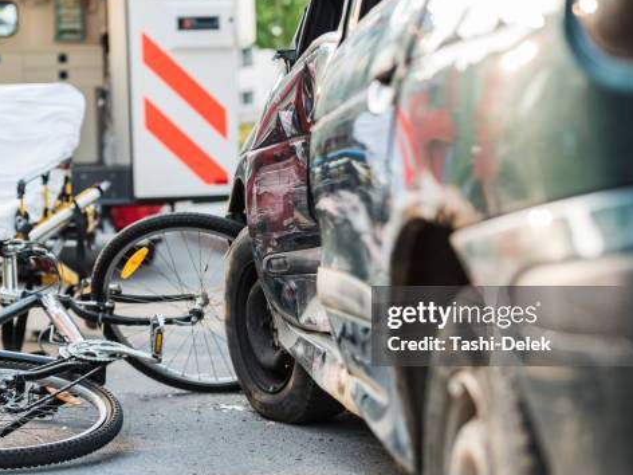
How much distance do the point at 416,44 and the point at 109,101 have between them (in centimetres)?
804

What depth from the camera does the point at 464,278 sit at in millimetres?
2554

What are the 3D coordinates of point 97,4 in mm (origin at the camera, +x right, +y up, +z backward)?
(-1692, 1796, -10946)

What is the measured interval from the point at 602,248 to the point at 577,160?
148 millimetres

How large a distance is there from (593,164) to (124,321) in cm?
362

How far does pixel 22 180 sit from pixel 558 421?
14.7 ft

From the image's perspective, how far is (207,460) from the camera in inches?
178

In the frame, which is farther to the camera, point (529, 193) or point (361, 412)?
point (361, 412)

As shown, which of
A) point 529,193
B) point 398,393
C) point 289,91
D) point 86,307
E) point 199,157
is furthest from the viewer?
point 199,157

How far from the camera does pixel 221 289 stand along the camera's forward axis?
18.0 ft

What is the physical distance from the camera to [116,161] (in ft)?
33.4

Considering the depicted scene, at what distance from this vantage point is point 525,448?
7.03 feet

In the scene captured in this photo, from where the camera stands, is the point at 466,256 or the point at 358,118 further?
the point at 358,118

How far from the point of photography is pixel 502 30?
2314 mm

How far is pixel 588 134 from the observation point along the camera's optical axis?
198cm

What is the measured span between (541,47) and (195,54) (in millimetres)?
7276

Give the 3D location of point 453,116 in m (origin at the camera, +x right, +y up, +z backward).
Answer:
(0.24, 0.21, -2.45)

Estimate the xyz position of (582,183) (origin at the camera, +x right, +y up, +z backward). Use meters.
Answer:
(0.37, 0.08, -1.98)

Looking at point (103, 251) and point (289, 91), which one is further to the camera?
point (103, 251)

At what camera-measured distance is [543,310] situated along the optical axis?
2.09 m

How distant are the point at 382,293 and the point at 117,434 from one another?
1.91 m

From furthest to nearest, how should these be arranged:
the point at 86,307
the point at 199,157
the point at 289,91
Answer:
1. the point at 199,157
2. the point at 86,307
3. the point at 289,91

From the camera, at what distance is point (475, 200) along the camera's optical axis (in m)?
2.31
